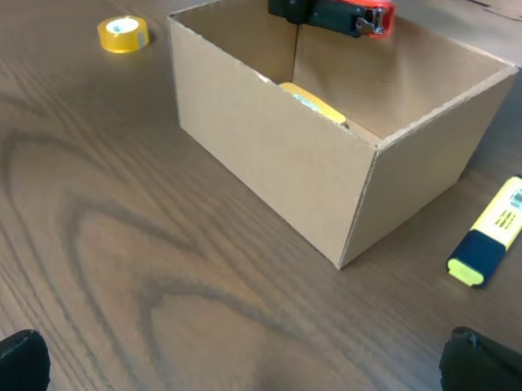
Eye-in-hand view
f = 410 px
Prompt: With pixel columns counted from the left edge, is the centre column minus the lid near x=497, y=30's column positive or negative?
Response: negative

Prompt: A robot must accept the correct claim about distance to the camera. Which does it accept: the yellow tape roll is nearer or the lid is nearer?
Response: the lid is nearer

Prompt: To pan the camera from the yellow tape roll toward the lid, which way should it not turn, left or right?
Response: left

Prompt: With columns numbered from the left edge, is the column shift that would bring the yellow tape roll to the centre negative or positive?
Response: positive

